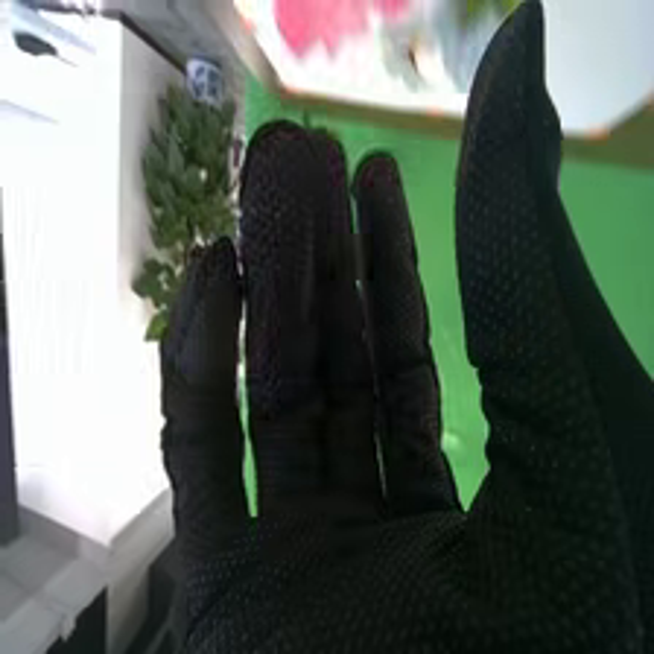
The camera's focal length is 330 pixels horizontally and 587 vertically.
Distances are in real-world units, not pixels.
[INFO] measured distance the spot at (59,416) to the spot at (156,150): 1.43 metres.
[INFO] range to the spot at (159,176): 2.67 metres.
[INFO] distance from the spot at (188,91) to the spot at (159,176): 0.46 metres.
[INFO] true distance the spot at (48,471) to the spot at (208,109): 2.11 metres.
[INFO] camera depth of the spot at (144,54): 2.58 metres.
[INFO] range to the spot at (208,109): 2.69 metres.
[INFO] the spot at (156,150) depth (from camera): 2.67 metres.
